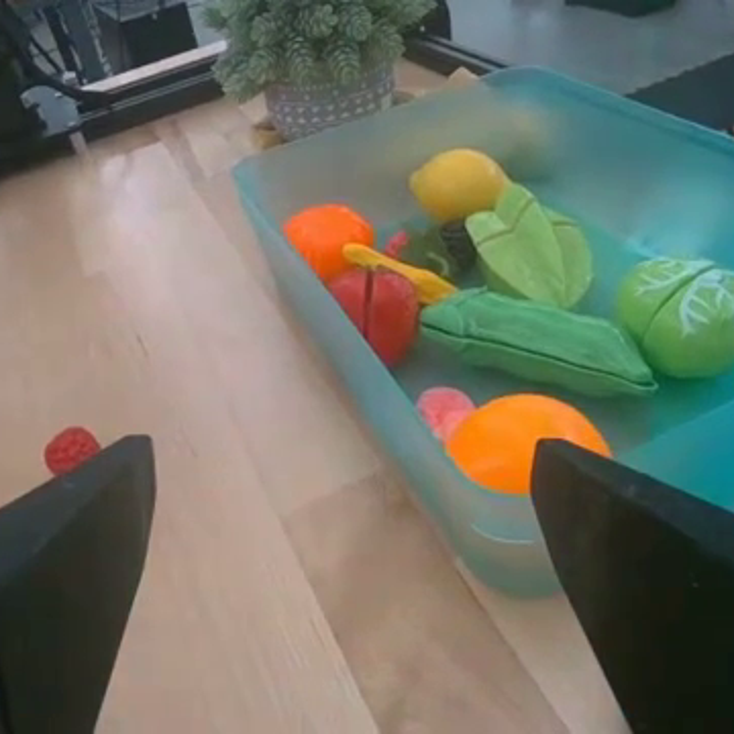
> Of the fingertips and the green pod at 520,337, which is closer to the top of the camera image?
The green pod at 520,337
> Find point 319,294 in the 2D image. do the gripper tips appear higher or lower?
Lower
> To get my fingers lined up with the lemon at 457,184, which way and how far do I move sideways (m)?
0.080 m to the right
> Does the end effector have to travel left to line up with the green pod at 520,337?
No
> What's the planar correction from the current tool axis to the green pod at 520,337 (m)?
0.084 m to the right; 0.030 m down
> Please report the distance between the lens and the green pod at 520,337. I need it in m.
0.271 m
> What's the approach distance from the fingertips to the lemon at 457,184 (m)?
0.273 m
